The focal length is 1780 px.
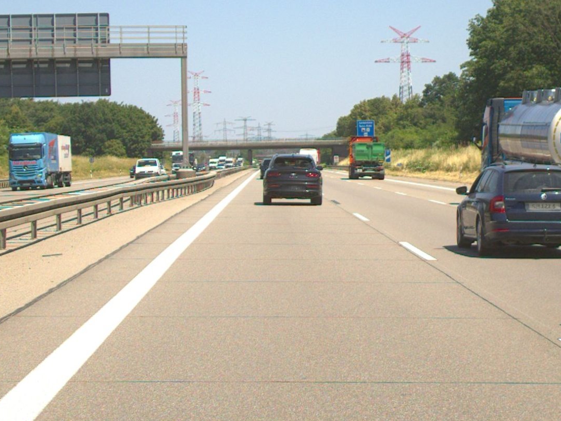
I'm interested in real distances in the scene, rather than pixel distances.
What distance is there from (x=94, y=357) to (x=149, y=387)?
77.7 inches

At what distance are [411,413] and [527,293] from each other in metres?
10.0

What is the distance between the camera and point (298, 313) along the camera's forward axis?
17.8 meters

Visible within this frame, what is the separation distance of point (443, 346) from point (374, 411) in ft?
12.9

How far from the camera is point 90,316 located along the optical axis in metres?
17.3

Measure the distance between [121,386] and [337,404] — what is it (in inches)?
66.0

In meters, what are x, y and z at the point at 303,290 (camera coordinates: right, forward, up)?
(0.27, 20.76, -0.93)

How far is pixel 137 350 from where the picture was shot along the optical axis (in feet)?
46.8

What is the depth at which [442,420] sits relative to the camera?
34.9 feet

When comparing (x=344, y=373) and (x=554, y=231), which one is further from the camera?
(x=554, y=231)

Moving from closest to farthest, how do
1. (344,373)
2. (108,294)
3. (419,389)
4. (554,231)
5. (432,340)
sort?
(419,389), (344,373), (432,340), (108,294), (554,231)

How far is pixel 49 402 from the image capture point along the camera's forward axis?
11.3 metres

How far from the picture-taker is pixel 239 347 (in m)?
14.5

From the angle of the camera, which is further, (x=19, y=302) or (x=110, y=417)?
(x=19, y=302)

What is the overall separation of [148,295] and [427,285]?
3721 mm

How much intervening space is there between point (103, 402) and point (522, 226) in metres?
15.6

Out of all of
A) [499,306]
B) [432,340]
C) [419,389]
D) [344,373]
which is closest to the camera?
[419,389]

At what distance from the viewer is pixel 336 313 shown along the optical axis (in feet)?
58.4

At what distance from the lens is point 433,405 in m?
11.2

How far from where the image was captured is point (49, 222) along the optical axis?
111 ft

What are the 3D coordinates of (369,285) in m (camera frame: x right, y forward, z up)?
(1.06, 21.28, -0.89)

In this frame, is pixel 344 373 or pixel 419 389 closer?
pixel 419 389

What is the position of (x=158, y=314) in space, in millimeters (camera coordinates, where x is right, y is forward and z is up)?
(-1194, 17539, -1012)
